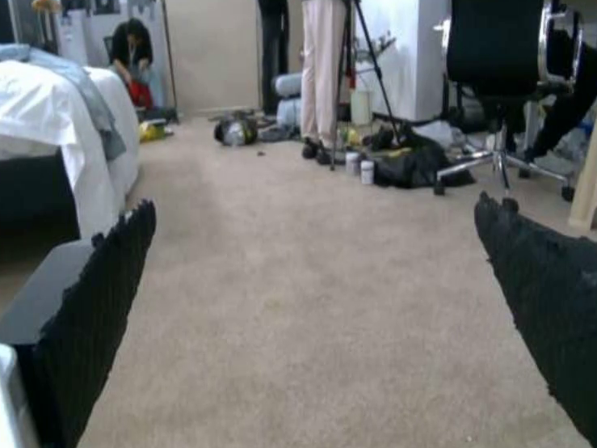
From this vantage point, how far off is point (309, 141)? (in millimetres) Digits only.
2883
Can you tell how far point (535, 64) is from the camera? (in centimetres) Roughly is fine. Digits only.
170
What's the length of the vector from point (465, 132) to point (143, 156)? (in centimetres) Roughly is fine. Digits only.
269
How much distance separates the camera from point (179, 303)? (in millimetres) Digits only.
1238
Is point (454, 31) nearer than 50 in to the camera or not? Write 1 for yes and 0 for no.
0
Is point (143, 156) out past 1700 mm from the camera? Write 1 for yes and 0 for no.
1
